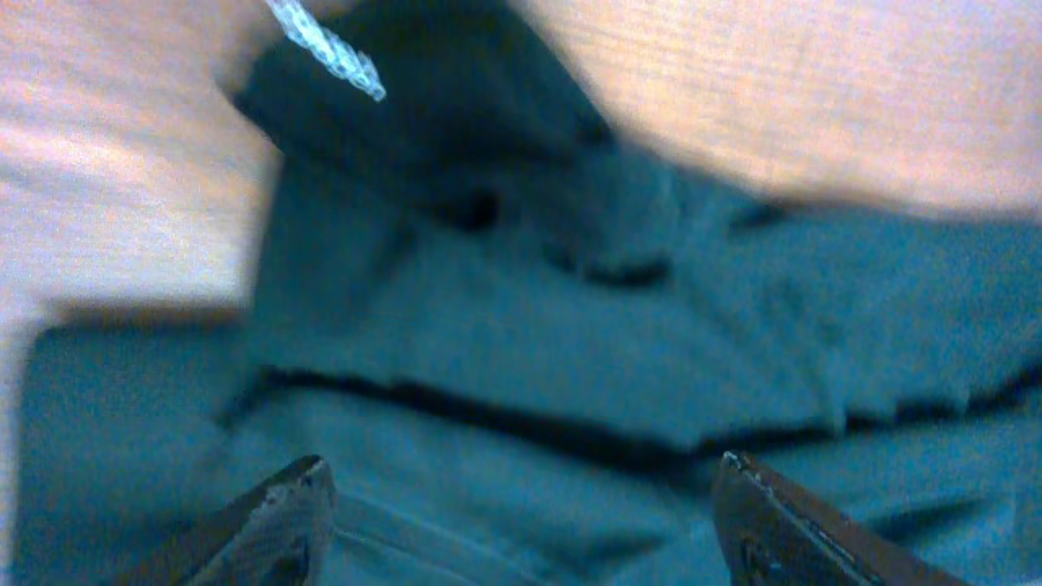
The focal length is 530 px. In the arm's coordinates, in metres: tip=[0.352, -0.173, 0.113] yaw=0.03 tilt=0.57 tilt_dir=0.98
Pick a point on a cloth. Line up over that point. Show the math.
Cloth: at (547, 319)
Where the gripper would land: (417, 378)
Gap right in the image ~ 0.054 m
Gap up in the image ~ 0.023 m
Image right, in the arm's axes = (cos(yaw), sin(yaw)) = (cos(0.03), sin(0.03)) = (1.000, 0.030)
Image up, in the arm's axes = (-sin(yaw), cos(yaw)) = (-0.030, 1.000)
Move = gap right * image right + gap up * image up = 0.054 * (1.000, 0.030) + 0.023 * (-0.030, 1.000) = (0.053, 0.025) m
Goal = tip + move = (0.352, -0.173) + (0.053, 0.025) = (0.405, -0.148) m
Length of the move = sqrt(0.053**2 + 0.025**2) = 0.059 m
Lined up to begin with (within 0.02 m)? 0.059 >= 0.02, so no
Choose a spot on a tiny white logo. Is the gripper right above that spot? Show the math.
Tiny white logo: at (349, 64)
Where the gripper would land: (417, 378)
Gap right in the image ~ -0.027 m
Gap up in the image ~ 0.117 m
Image right, in the arm's axes = (cos(yaw), sin(yaw)) = (cos(0.03), sin(0.03)) = (1.000, 0.030)
Image up, in the arm's axes = (-sin(yaw), cos(yaw)) = (-0.030, 1.000)
Move = gap right * image right + gap up * image up = -0.027 * (1.000, 0.030) + 0.117 * (-0.030, 1.000) = (-0.031, 0.116) m
Goal = tip + move = (0.352, -0.173) + (-0.031, 0.116) = (0.321, -0.057) m
Length of the move = sqrt((-0.031)**2 + 0.116**2) = 0.120 m
Lined up (within 0.02 m)? 0.120 >= 0.02, so no
